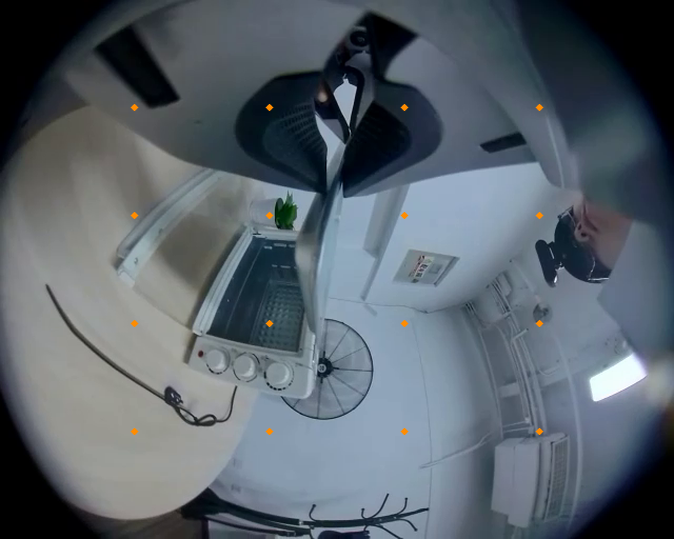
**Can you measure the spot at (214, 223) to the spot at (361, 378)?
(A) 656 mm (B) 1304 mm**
B

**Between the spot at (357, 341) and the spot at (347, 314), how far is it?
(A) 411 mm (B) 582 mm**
B

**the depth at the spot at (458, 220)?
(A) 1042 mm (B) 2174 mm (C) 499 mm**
A

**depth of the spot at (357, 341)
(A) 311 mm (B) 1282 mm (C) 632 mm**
B

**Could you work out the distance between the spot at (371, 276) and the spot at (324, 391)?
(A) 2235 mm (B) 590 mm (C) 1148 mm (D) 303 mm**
C

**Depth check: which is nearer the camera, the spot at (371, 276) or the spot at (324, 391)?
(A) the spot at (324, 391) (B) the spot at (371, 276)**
A

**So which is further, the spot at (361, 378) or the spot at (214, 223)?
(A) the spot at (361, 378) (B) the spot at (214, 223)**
A

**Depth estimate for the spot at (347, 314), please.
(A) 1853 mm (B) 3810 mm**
A

